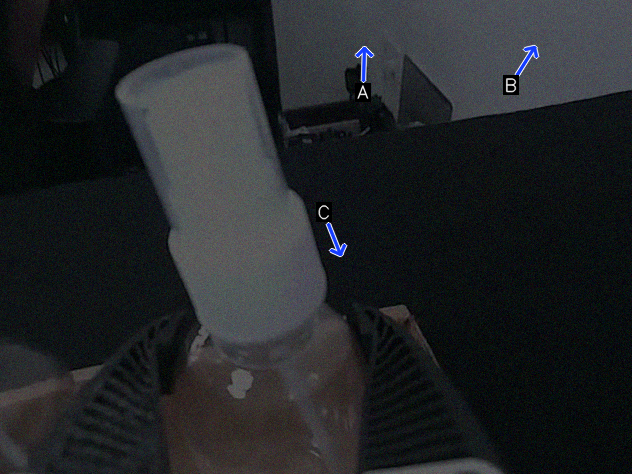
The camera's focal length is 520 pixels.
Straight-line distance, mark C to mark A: 1495 mm.
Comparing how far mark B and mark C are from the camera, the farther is mark B.
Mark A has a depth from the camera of 1637 mm.
